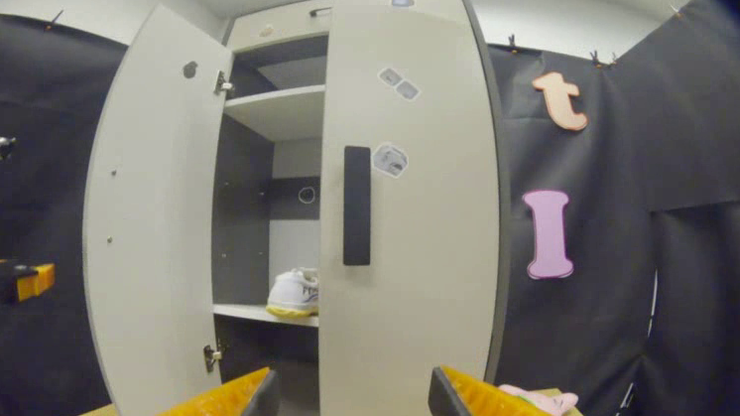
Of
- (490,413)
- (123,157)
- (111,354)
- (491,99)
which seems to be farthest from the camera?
(491,99)

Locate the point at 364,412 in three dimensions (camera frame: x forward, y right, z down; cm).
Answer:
(37.2, -0.3, 33.3)

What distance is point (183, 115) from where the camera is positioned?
1.473 ft

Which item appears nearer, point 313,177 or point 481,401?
point 481,401

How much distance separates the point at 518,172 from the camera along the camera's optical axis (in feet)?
3.09

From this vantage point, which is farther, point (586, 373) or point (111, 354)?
point (586, 373)

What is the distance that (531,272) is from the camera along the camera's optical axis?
0.88 m

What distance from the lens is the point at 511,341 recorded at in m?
0.85

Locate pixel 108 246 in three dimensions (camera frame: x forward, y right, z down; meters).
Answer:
(0.301, -0.331, 0.042)

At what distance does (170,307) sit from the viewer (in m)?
0.40

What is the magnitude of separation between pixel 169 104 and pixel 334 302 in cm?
43.3

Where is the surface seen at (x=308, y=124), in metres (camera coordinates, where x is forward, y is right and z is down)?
(0.723, -0.140, -0.228)

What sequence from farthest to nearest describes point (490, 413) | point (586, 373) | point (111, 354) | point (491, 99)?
1. point (586, 373)
2. point (491, 99)
3. point (111, 354)
4. point (490, 413)

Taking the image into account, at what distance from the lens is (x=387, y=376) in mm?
386

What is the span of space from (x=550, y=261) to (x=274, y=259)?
2.702 ft

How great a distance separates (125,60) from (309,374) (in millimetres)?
766

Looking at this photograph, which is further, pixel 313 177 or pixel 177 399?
pixel 313 177

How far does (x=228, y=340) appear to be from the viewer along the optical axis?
1.746 ft

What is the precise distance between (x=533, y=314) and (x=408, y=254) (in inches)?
28.02

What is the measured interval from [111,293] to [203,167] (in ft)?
0.98

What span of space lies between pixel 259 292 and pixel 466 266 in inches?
19.78

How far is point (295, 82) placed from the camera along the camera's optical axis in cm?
77.2

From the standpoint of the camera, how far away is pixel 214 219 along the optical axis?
1.790ft
